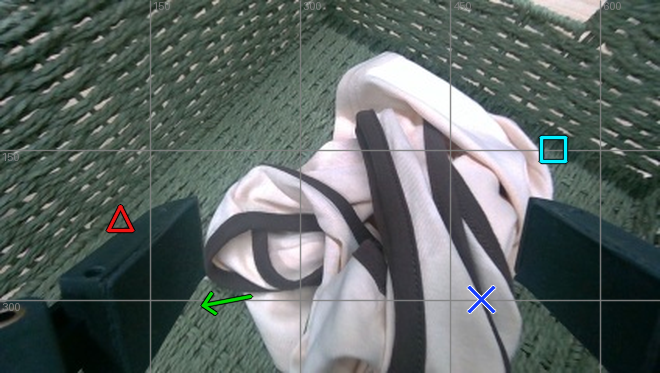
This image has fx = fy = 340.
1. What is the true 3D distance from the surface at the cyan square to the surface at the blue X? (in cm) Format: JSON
{"value_cm": 15.5}
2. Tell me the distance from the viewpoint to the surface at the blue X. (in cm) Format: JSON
{"value_cm": 11.3}
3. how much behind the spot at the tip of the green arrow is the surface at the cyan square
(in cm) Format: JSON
{"value_cm": 3.8}
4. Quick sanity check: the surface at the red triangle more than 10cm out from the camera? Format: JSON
{"value": true}
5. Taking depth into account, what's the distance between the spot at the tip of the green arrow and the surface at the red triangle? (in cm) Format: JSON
{"value_cm": 7.6}
